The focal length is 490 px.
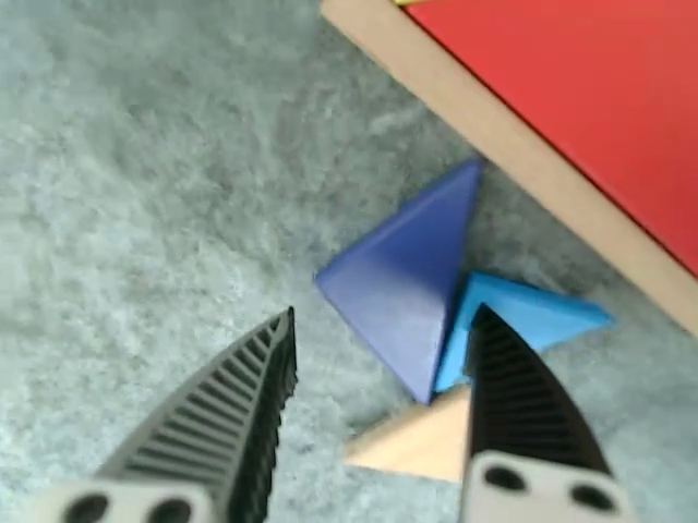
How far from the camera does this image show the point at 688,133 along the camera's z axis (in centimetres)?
10.1

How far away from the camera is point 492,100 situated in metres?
0.101

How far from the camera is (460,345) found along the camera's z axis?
127 mm

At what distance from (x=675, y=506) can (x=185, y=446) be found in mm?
156

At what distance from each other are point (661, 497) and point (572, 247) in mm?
93

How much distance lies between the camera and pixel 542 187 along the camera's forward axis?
10.8 centimetres

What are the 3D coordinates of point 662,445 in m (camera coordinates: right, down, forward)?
(0.093, 0.054, 0.145)

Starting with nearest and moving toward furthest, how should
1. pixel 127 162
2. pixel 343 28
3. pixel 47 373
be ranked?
pixel 343 28 < pixel 127 162 < pixel 47 373

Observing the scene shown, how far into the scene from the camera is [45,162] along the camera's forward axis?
0.398 feet

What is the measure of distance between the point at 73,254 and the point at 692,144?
0.487 ft

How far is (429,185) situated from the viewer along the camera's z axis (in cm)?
11.7

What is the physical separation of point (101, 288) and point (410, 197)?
3.40 inches

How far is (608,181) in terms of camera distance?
106 mm

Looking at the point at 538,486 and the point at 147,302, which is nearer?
the point at 538,486

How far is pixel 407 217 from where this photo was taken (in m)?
0.114

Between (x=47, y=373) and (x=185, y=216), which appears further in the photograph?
(x=47, y=373)

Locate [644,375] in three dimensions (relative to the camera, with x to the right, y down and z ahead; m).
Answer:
(0.081, 0.031, 0.136)

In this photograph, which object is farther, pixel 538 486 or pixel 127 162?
pixel 127 162

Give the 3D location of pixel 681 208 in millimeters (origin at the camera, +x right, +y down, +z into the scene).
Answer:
(73, -12, 108)

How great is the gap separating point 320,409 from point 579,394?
0.244 feet

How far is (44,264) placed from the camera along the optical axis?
5.22 inches

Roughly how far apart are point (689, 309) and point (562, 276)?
2.9 centimetres

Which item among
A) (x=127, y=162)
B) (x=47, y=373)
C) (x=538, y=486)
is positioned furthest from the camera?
(x=47, y=373)
